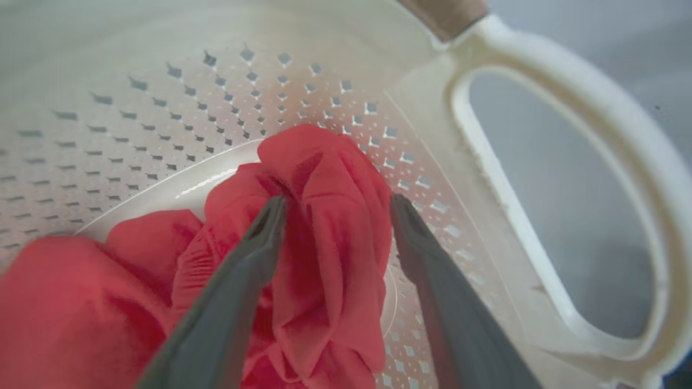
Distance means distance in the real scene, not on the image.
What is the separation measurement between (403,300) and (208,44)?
21.2 cm

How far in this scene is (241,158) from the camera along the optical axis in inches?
7.68

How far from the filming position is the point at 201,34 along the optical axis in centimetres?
9.6

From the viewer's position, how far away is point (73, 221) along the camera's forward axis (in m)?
0.161

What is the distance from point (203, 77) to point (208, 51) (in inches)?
0.61

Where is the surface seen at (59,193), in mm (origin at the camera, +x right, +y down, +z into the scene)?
(-149, 3, 132)

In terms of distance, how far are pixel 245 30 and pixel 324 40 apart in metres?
0.031

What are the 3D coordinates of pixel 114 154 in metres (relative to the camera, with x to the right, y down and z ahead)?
(-0.116, -0.017, 0.131)

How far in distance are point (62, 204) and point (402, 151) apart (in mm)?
189

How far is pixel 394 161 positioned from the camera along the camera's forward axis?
0.466 feet

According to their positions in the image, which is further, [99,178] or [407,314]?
[407,314]

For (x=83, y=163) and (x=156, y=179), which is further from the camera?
(x=156, y=179)

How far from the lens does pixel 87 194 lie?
0.485ft

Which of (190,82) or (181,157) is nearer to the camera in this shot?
(190,82)

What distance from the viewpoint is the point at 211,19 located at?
0.092 m

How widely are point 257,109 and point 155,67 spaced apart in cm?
5.7

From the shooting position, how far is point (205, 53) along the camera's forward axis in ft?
0.341

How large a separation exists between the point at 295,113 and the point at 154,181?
4.19 inches

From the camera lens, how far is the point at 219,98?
132mm

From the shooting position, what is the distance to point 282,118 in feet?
0.534

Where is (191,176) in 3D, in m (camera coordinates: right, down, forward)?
(-0.109, -0.008, 0.189)
